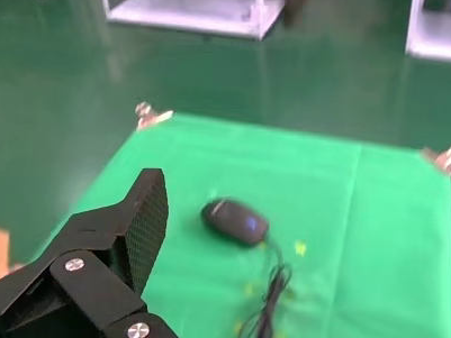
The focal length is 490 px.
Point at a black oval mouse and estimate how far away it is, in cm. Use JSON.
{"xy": [235, 221], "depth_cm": 65.3}
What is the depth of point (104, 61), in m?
2.33
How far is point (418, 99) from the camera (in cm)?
210.4
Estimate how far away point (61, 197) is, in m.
1.69
